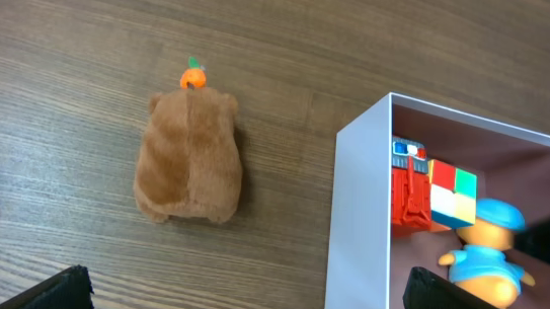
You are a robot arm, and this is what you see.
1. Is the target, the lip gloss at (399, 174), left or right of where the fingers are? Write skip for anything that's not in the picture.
skip
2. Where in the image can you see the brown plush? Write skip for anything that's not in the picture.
(189, 157)
